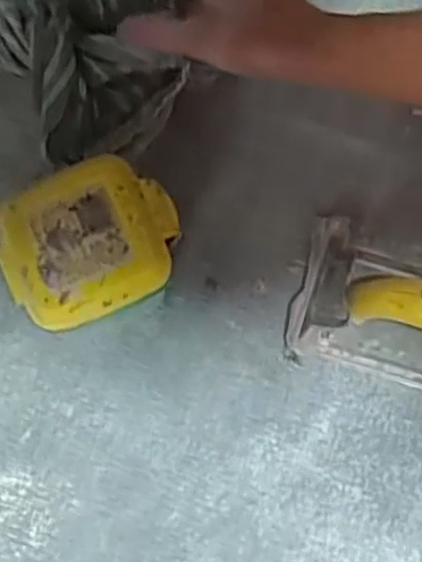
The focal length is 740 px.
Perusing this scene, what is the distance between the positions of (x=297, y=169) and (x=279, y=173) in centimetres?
1.5

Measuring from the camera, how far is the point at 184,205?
579 millimetres

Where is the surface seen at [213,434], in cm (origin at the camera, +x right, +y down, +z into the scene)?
(0.2, 10.8, 51.6)

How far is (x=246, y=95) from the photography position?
1.977 ft

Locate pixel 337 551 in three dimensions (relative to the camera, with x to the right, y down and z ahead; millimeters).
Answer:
(86, 184, 491)

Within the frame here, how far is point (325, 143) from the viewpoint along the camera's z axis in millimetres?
591

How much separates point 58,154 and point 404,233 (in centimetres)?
26.7

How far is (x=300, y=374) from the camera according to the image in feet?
1.738

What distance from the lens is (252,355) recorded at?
0.536 meters

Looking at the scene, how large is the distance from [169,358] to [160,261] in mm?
98

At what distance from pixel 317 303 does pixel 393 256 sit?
0.264 ft

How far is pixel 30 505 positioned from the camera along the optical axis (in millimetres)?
499

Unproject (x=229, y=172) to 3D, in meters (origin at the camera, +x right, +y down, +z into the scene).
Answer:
(0.015, -0.085, 0.595)

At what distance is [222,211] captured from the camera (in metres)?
0.583

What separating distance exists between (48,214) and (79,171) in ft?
0.110

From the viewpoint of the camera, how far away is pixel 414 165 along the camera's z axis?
1.886 ft

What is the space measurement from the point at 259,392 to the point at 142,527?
4.84 inches

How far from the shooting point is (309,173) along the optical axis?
1.936ft
